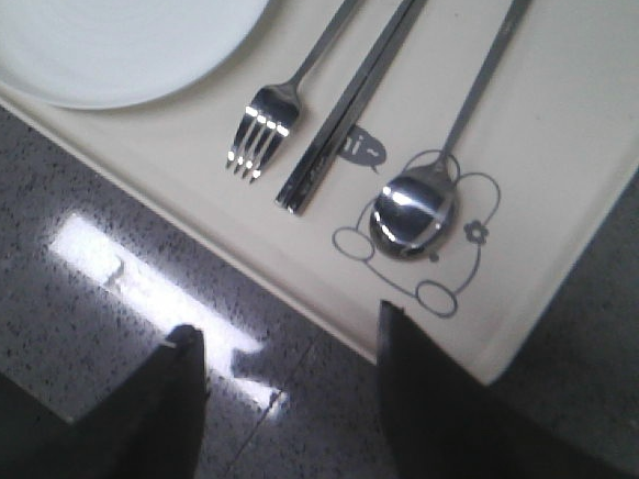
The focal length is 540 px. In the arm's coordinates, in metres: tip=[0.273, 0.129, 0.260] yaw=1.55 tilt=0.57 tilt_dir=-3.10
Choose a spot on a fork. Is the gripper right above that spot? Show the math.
Fork: pixel (269, 120)
Spot straight below the gripper: (309, 343)
Gap right in the image ~ -0.015 m
Gap up in the image ~ 0.106 m
Image right, in the arm's axes = (cos(yaw), sin(yaw)) = (cos(1.55), sin(1.55)) = (0.021, 1.000)
Image up, in the arm's axes = (-sin(yaw), cos(yaw)) = (-1.000, 0.021)
Move = gap right * image right + gap up * image up = -0.015 * (0.021, 1.000) + 0.106 * (-1.000, 0.021) = (-0.106, -0.013) m
New position = tip + move = (0.273, 0.129) + (-0.106, -0.013) = (0.167, 0.116) m
Length of the move = sqrt((-0.106)**2 + (-0.013)**2) = 0.107 m
Lined up (within 0.02 m)? 0.107 >= 0.02, so no
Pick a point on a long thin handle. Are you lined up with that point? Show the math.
Long thin handle: pixel (345, 15)
Spot straight below the gripper: (309, 343)
Gap right in the image ~ 0.025 m
Gap up in the image ~ 0.163 m
Image right, in the arm's axes = (cos(yaw), sin(yaw)) = (cos(1.55), sin(1.55)) = (0.021, 1.000)
Image up, in the arm's axes = (-sin(yaw), cos(yaw)) = (-1.000, 0.021)
Move = gap right * image right + gap up * image up = 0.025 * (0.021, 1.000) + 0.163 * (-1.000, 0.021) = (-0.162, 0.028) m
New position = tip + move = (0.273, 0.129) + (-0.162, 0.028) = (0.111, 0.157) m
Length of the move = sqrt((-0.162)**2 + 0.028**2) = 0.164 m
Lined up (within 0.02 m)? 0.164 >= 0.02, so no
